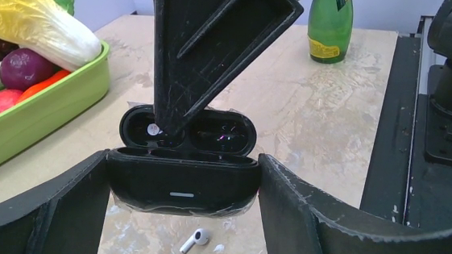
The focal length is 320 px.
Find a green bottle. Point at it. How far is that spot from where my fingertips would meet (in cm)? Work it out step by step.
Where the fingertips would meet: at (184, 164), depth ≈ 14.8 cm
Green bottle: at (329, 24), depth ≈ 48.8 cm
Ahead = object depth - fingertip depth = 48.8 - 14.8 = 34.0 cm
Right of the fingertips ≈ 20.8 cm
Down from the fingertips ≈ -16.1 cm
Distance = sqrt(ahead^2 + right^2 + down^2) = sqrt(34.0^2 + 20.8^2 + (-16.1)^2) = 43.0 cm
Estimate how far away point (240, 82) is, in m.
0.527
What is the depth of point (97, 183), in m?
0.124
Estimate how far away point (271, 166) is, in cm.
12.6
